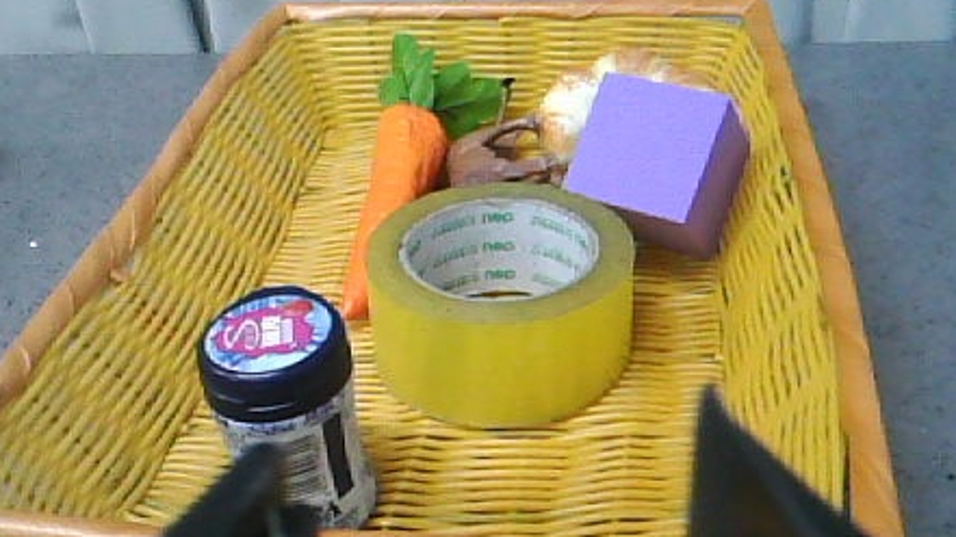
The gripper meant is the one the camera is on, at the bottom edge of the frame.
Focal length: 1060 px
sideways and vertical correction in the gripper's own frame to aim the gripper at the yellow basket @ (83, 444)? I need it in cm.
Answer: Left: 14.3 cm, down: 13.6 cm
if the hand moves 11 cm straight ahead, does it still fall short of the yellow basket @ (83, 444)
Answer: Yes
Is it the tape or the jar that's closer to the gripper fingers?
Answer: The jar
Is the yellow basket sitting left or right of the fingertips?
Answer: Left
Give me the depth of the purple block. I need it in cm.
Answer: 46.1 cm
